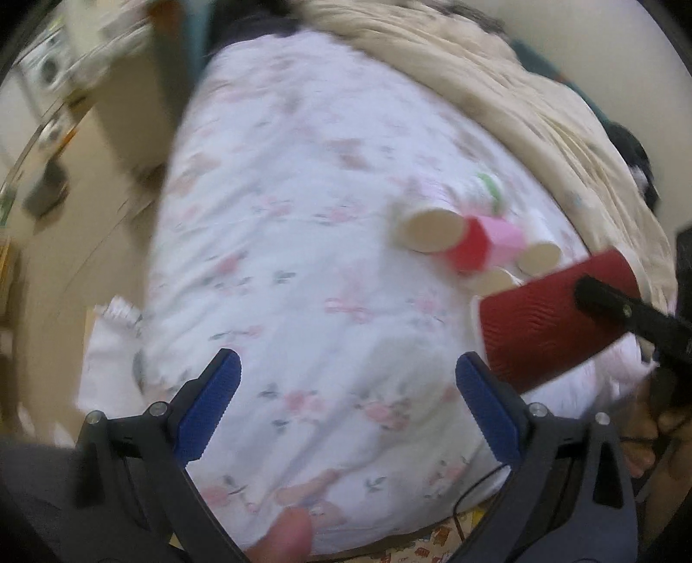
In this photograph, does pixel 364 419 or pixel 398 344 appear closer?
pixel 364 419

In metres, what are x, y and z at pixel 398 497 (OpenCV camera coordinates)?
(0.043, 0.185, 0.166)

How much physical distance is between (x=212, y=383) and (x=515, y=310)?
0.547 feet

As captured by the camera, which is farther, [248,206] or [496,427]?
[248,206]

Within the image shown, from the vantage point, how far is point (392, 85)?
1.459 feet

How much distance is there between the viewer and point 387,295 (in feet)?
0.86

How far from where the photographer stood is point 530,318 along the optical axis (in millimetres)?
133

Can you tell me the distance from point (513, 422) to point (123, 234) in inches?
40.38

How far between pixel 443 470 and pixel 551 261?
0.30 meters

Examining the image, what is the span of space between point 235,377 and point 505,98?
27.41 inches

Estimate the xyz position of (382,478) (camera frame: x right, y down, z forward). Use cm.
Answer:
(3.0, 16.7, 17.5)

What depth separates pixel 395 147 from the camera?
0.36 metres

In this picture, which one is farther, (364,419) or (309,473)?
(364,419)

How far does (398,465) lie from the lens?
18.4cm

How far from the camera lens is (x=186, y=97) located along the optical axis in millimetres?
329

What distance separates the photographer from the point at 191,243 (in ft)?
0.69

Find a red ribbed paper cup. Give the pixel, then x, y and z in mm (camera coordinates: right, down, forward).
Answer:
(558, 320), at (126, 25, 121)

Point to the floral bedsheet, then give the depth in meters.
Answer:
(302, 216), 0.271 meters

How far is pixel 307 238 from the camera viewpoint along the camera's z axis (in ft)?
0.86
